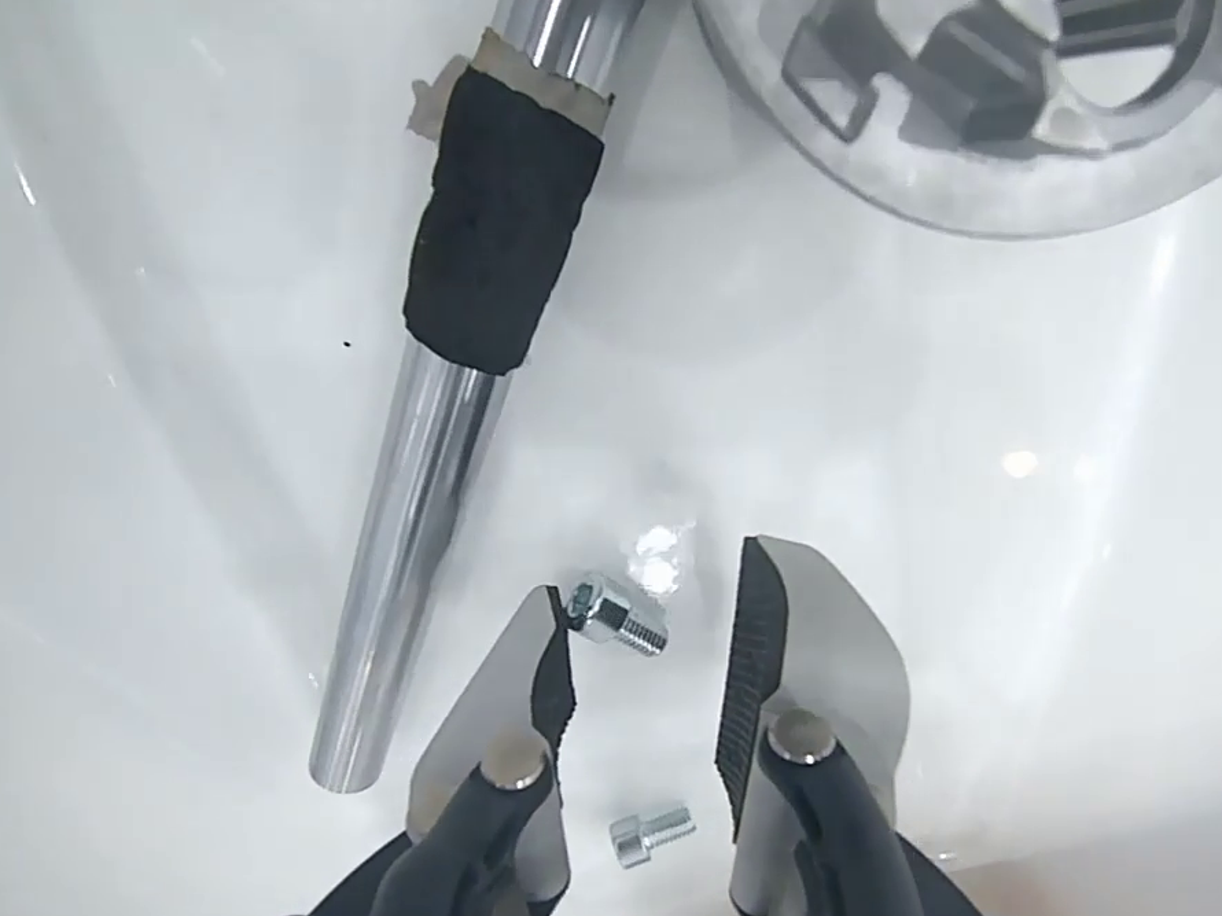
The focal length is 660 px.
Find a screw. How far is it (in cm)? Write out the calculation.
Location: (635, 837)
Endpoints: (614, 847), (692, 821)
Size in pixels = sqrt((692 - 614)**2 + (847 - 821)**2) = 82 px
True size ~ 2.5 cm
Depth = focal length * true size / size in pixels = 660 * 2.5 / 82 = 20.1 cm
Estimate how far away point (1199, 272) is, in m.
0.114
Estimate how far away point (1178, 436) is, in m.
0.132
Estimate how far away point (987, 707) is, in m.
0.175
